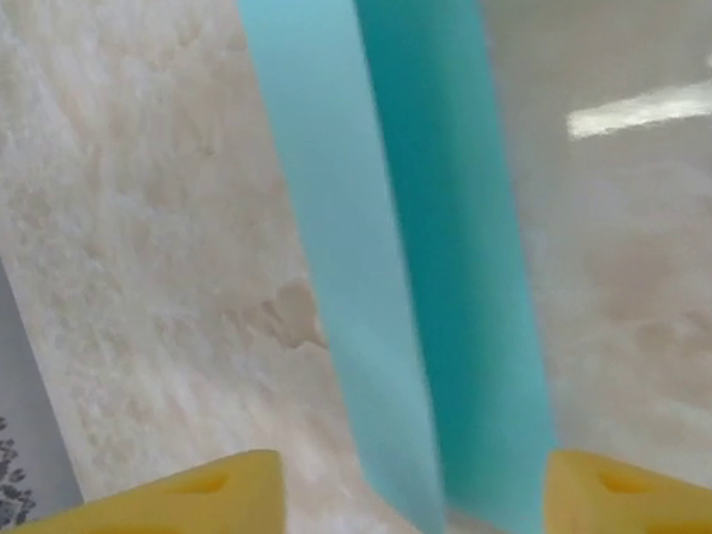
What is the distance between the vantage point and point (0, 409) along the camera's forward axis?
2.335 ft

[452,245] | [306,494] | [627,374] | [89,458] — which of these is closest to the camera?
[627,374]

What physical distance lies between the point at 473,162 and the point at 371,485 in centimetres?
14.3

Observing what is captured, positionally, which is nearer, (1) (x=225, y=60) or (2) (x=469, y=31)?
(2) (x=469, y=31)

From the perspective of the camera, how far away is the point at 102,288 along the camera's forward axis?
443mm

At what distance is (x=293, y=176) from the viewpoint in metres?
0.233

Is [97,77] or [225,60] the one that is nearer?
[225,60]

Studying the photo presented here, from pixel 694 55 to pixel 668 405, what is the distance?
0.078 metres

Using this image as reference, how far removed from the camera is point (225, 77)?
0.820 ft

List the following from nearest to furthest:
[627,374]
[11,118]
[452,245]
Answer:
[627,374], [452,245], [11,118]

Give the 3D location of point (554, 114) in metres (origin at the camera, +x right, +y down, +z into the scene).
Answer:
(0.045, -0.035, 0.148)

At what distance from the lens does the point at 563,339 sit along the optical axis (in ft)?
0.546

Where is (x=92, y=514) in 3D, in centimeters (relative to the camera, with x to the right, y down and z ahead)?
(-2.8, 2.6, 7.5)

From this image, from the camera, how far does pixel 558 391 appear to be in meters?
0.174

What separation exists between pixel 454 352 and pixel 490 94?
0.079 metres

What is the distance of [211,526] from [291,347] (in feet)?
0.674

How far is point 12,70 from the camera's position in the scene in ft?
1.462

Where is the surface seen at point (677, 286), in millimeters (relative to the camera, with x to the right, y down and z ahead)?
(69, 4, 138)

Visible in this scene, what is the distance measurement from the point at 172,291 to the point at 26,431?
0.473 m

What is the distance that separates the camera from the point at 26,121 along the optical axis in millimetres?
460

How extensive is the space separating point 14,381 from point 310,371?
560mm

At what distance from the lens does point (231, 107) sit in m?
0.253

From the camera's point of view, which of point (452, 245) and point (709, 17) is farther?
point (452, 245)
